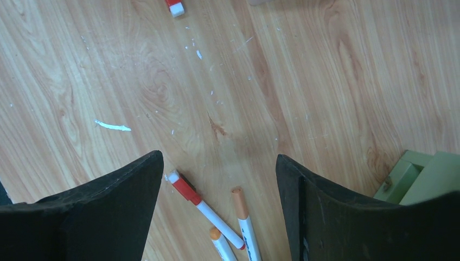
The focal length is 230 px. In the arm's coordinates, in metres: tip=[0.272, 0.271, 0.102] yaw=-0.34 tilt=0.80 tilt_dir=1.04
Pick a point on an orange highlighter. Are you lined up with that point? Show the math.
Orange highlighter: at (237, 191)
Where the gripper would land if lowered vertically: (206, 139)
Offset right in the image ≈ 0.030 m
Offset up in the image ≈ -0.055 m
Image right, in the arm's axes = (cos(yaw), sin(yaw)) = (cos(-0.34), sin(-0.34)) = (0.943, -0.333)
Image up, in the arm's axes = (-sin(yaw), cos(yaw)) = (0.333, 0.943)
Move = offset right × image right + offset up × image up = 0.030 × (0.943, -0.333) + (-0.055) × (0.333, 0.943) = (0.010, -0.062) m
Goal = tip + move = (0.272, 0.271) + (0.010, -0.062) = (0.282, 0.209) m
Distance to move = √(0.010² + (-0.062)²) = 0.063 m
Lined up (within 0.02 m)? 0.063 ≥ 0.02, so no
